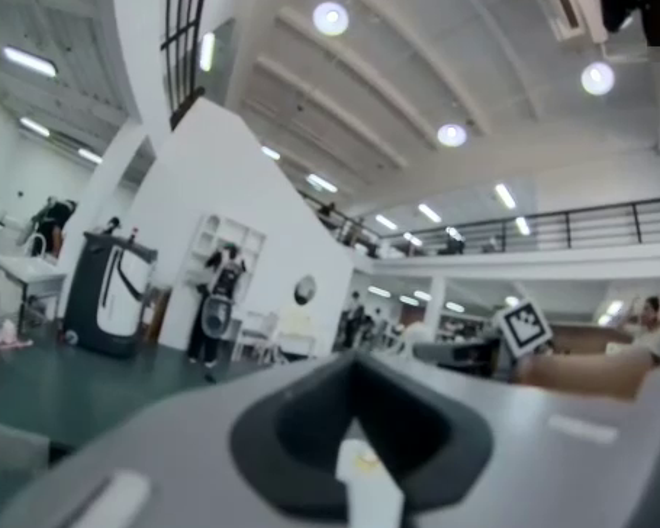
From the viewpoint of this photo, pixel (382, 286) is 7613 millimetres away.
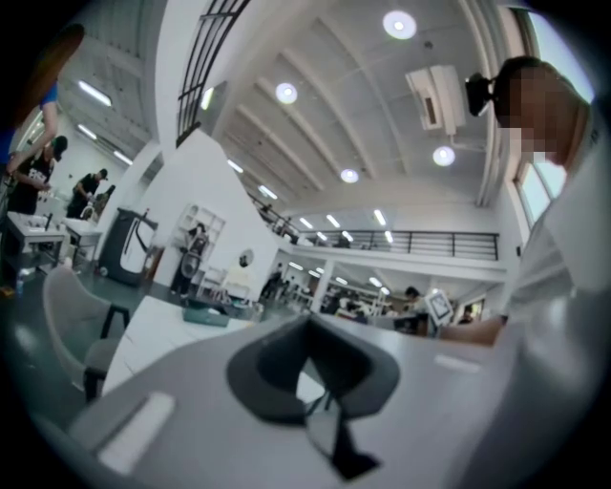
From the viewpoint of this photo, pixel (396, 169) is 4569 millimetres away.
